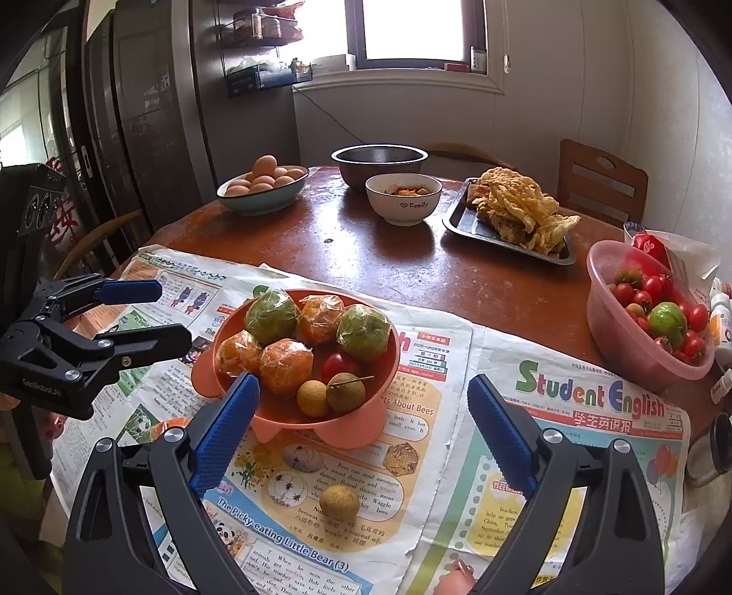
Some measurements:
Query: Tell me which of the spot at pixel column 535, row 337 and the spot at pixel column 476, row 302 is more distant from the lens.
Result: I'd go with the spot at pixel column 476, row 302.
Query: How far away from the viewer does the spot at pixel column 444, row 89 sit?
Result: 85.1 cm.
Query: When you look at this picture and think about how far things are from the camera, which would you say is nearer, the spot at pixel column 168, row 284 or the spot at pixel column 412, row 126?
Result: The nearer one is the spot at pixel column 168, row 284.
Query: Find the depth of the spot at pixel column 364, row 451.
Result: Maybe 17.4 cm.
Query: How far is the spot at pixel column 311, row 139 from me, looking through this camera?
Result: It's 112.9 cm away.
Query: Distance between the spot at pixel column 444, row 89 and the spot at pixel column 412, row 126 please
Result: Somewhere around 22.2 cm.
Query: From the spot at pixel column 535, row 337, how far is the spot at pixel column 168, row 284?
Result: I'd say 46.0 cm.
